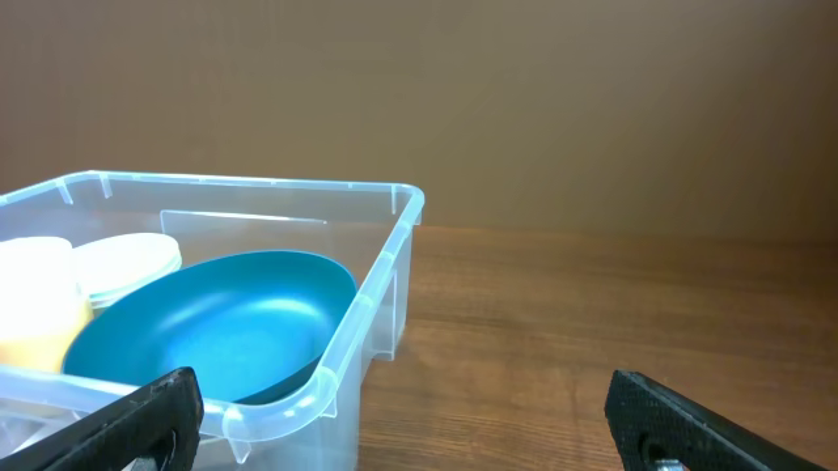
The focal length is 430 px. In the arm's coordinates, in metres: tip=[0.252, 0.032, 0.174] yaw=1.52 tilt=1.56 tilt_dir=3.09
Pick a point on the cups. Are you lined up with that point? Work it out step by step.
Cups: pixel (41, 314)
Where the gripper would land if it went straight down: below the image
Offset right in the image ≈ -0.260 m
Offset up in the image ≈ 0.164 m
Image right, in the arm's axes = (cos(yaw), sin(yaw)) = (cos(1.52), sin(1.52)) = (0.051, 0.999)
Image up, in the arm's axes = (-sin(yaw), cos(yaw)) = (-0.999, 0.051)
Move = offset right × image right + offset up × image up = -0.260 × (0.051, 0.999) + 0.164 × (-0.999, 0.051) = (-0.177, -0.251) m
Goal = tip + move = (0.252, 0.032) + (-0.177, -0.251) = (0.075, -0.219) m
Distance to move = √((-0.177)² + (-0.251)²) = 0.307 m
Lined up (within 0.02 m)? 0.307 ≥ 0.02, so no
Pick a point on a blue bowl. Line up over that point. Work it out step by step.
Blue bowl: pixel (223, 321)
Where the gripper would land if it went straight down: below the image
Offset right in the image ≈ -0.176 m
Offset up in the image ≈ 0.237 m
Image right, in the arm's axes = (cos(yaw), sin(yaw)) = (cos(1.52), sin(1.52)) = (0.051, 0.999)
Image up, in the arm's axes = (-sin(yaw), cos(yaw)) = (-0.999, 0.051)
Move = offset right × image right + offset up × image up = -0.176 × (0.051, 0.999) + 0.237 × (-0.999, 0.051) = (-0.246, -0.164) m
Goal = tip + move = (0.252, 0.032) + (-0.246, -0.164) = (0.006, -0.132) m
Distance to move = √((-0.246)² + (-0.164)²) = 0.296 m
Lined up before moving (within 0.02 m)? 0.296 ≥ 0.02, so no
